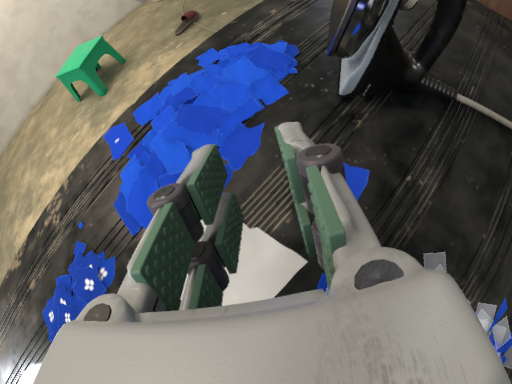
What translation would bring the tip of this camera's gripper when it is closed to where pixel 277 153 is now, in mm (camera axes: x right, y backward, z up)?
(18, -100, 34)

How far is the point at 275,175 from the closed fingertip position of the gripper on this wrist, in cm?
9.6

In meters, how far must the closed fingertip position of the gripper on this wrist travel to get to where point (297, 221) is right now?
0.08

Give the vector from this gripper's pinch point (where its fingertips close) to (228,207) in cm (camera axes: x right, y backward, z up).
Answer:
(-1.5, -0.5, -0.8)

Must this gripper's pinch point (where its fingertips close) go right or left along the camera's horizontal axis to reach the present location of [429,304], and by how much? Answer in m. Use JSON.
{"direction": "right", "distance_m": 0.022}

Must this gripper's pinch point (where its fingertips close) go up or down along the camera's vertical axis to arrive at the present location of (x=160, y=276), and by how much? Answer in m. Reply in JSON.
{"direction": "down", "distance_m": 0.023}

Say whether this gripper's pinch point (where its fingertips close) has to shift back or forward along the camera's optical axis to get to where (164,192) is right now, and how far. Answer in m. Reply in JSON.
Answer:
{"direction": "back", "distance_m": 0.036}

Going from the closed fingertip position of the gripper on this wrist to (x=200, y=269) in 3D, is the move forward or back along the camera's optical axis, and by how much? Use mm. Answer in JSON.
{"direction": "back", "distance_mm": 31}

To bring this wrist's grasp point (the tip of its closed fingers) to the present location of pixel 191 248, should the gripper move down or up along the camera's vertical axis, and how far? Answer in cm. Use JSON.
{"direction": "down", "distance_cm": 2.0}

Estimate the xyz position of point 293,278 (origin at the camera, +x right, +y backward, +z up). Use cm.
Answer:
(2.8, -18.6, -6.4)

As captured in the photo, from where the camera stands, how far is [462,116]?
0.20 m

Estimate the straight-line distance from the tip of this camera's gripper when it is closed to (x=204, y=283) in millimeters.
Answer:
54

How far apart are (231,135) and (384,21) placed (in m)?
0.17

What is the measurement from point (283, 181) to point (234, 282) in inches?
3.62

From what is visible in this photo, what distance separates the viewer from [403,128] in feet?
0.69

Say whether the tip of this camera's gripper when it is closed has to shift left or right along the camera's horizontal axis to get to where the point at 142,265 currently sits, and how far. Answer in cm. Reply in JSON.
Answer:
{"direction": "left", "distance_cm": 3.0}

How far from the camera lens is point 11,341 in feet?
0.73

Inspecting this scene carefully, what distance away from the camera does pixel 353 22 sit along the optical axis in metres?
0.14

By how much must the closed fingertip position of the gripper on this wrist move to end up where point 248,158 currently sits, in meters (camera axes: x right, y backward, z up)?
(-0.008, -0.105, 0.030)

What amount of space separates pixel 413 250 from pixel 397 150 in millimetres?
87
